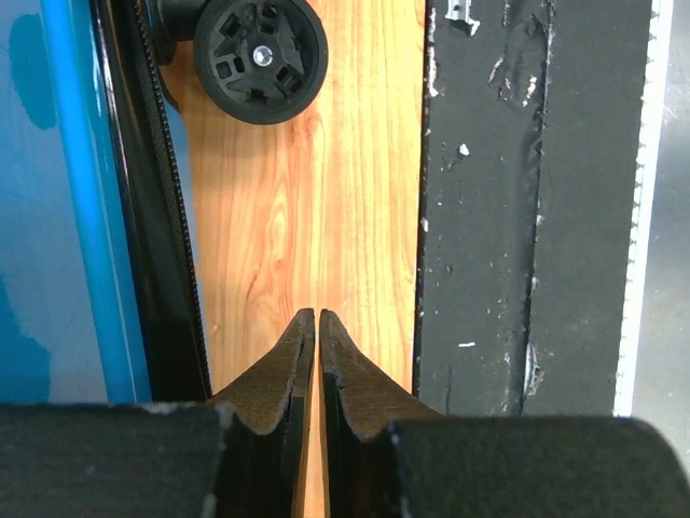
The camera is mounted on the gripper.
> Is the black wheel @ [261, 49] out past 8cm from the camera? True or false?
true
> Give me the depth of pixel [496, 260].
25.8cm
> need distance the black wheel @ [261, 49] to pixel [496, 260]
16.1cm
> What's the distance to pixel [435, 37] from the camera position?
24.0cm
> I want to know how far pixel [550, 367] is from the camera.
26.6cm
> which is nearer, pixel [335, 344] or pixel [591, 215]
pixel [335, 344]
